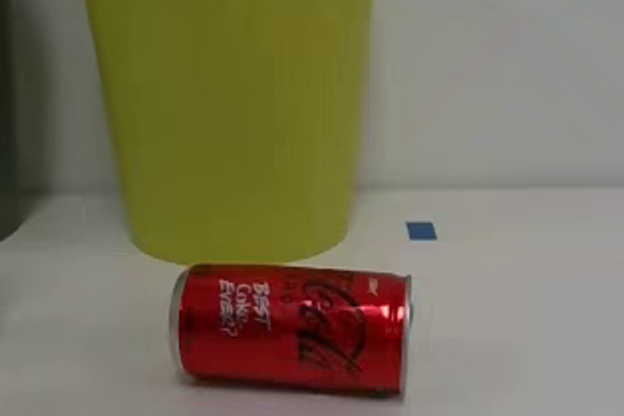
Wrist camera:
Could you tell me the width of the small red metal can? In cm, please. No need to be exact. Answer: 6
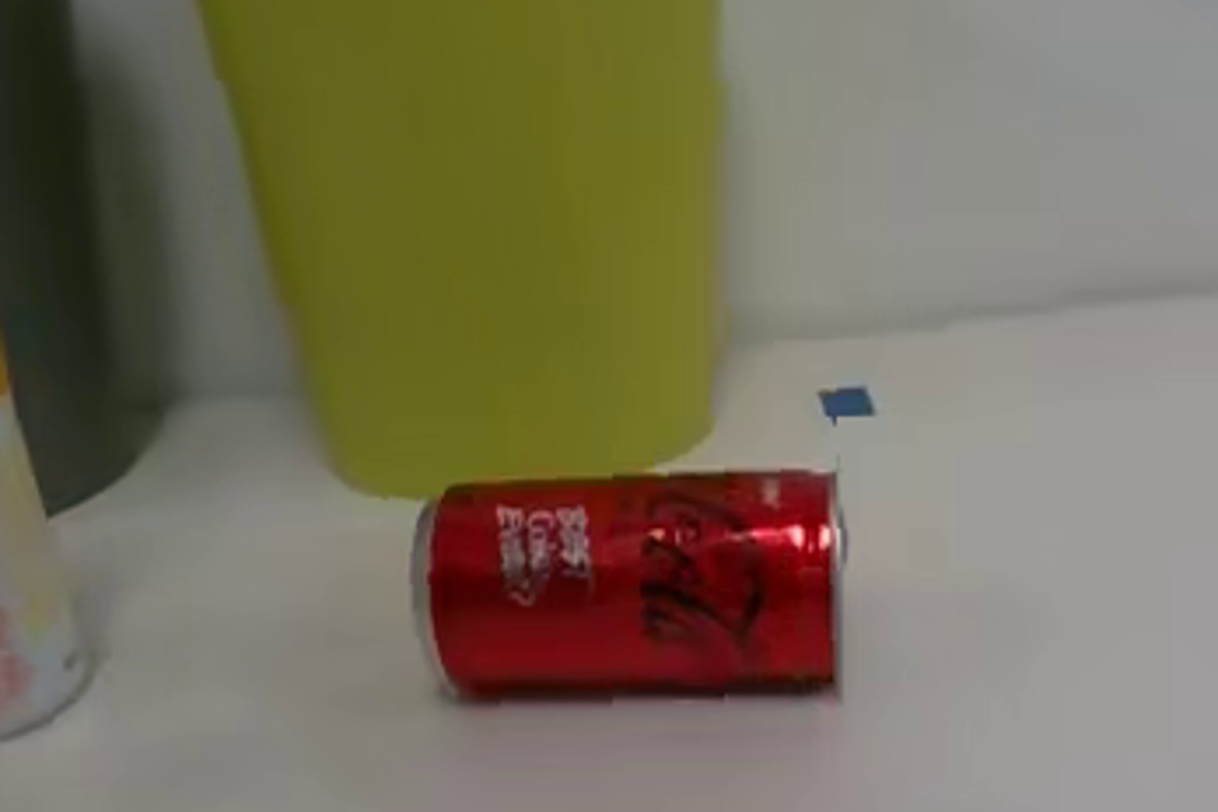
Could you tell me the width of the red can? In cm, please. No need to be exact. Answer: 5
